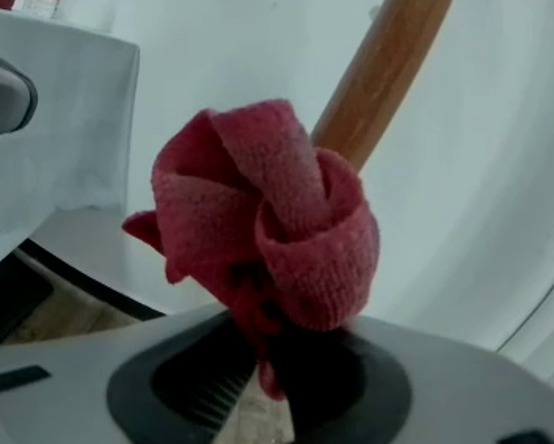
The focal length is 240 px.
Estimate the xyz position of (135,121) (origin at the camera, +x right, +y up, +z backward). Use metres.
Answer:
(-0.244, 0.168, -0.345)

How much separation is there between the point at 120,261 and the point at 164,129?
33.9 centimetres

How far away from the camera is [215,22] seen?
0.270 meters

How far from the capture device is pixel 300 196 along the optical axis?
0.065 metres

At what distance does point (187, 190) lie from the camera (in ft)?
0.265

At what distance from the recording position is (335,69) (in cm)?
29.2

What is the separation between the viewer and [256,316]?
91 millimetres

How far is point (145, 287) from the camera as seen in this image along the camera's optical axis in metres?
0.513

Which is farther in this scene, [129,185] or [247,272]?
[129,185]

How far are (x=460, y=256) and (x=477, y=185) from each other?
0.144 m

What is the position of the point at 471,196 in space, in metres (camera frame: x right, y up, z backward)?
(0.349, 0.034, -0.360)

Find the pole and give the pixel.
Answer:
(411, 5)

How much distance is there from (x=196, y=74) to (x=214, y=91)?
0.131ft

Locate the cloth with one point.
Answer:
(266,209)

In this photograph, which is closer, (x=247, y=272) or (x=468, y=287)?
(x=247, y=272)

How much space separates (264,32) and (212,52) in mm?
84

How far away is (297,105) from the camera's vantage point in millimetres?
317

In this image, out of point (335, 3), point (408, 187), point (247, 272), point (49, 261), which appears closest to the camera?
point (247, 272)

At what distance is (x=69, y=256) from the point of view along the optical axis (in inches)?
20.31
